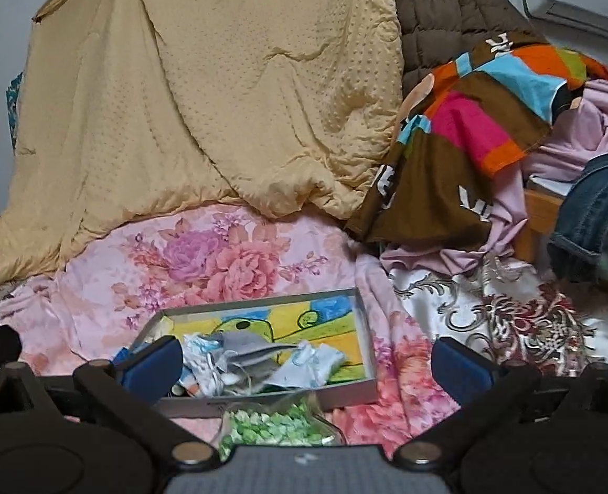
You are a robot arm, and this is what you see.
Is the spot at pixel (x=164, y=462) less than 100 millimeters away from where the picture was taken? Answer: yes
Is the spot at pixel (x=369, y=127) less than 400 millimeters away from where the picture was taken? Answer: no
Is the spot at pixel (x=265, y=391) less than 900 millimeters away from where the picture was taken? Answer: yes
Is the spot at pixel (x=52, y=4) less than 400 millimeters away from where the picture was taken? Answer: no
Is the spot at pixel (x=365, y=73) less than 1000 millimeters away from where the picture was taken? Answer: yes
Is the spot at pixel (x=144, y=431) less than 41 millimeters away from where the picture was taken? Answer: no
